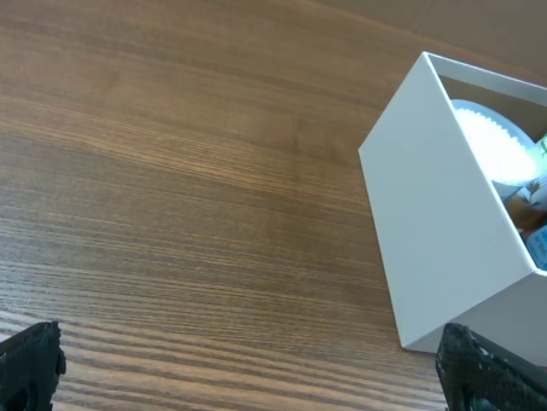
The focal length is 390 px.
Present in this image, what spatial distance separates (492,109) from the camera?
0.332 meters

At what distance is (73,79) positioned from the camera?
0.309 meters

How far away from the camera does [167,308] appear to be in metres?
0.219

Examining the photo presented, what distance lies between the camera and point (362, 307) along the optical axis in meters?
0.261

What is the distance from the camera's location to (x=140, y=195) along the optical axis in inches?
10.25

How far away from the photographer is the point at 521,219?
360mm

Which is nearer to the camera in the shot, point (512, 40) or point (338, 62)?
point (338, 62)

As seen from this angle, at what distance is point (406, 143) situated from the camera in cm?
29.3

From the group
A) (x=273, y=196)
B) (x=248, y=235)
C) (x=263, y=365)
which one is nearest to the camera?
(x=263, y=365)

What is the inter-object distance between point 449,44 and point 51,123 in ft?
1.903

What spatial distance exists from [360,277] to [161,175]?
6.20 inches

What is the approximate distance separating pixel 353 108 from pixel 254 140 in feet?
0.444

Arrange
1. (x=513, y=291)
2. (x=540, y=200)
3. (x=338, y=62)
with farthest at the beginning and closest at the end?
1. (x=338, y=62)
2. (x=540, y=200)
3. (x=513, y=291)

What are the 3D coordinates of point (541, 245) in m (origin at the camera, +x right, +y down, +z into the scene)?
(0.211, 0.032, 0.318)

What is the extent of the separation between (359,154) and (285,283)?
0.164 metres

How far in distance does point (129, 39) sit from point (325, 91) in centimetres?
20.2

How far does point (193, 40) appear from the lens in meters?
0.401

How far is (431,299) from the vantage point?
0.773ft

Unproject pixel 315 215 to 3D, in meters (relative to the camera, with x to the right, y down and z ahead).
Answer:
(0.032, 0.008, 0.300)

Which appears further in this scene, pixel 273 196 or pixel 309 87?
pixel 309 87

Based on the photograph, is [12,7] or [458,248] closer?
[458,248]

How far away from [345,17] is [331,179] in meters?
0.335

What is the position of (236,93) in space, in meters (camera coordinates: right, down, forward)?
(-0.035, -0.104, 0.364)
